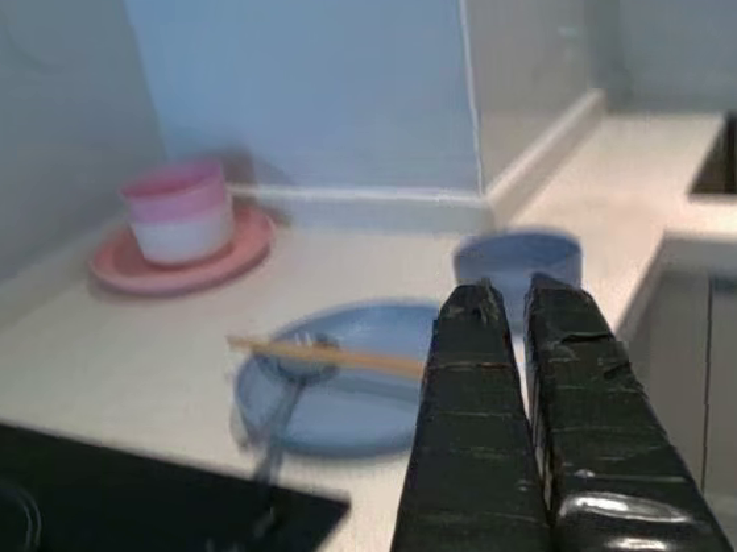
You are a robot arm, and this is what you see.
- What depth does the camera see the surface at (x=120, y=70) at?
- 984mm
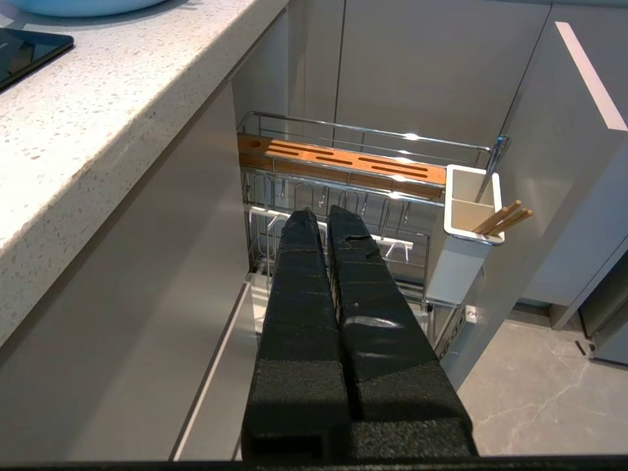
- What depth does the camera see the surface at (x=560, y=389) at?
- 1027mm
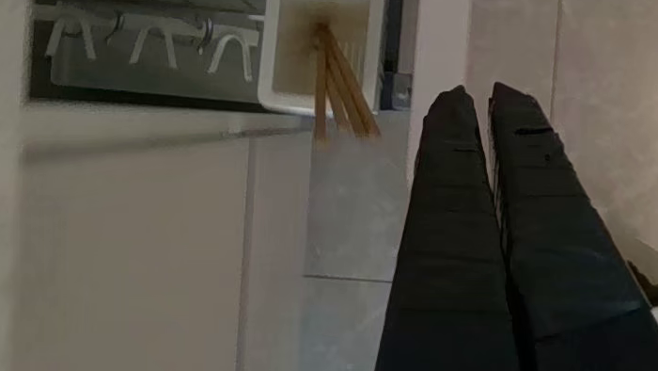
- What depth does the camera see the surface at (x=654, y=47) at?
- 885mm
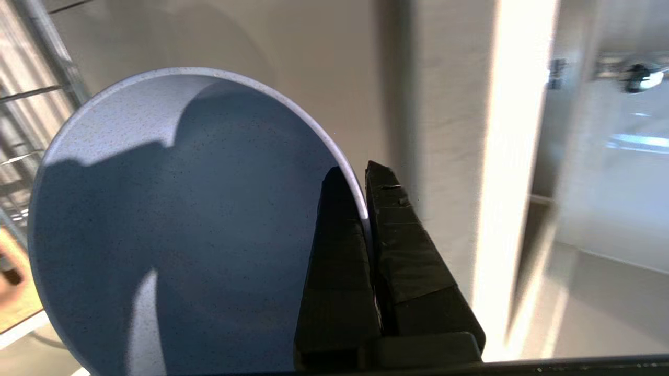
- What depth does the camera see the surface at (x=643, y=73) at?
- 609mm
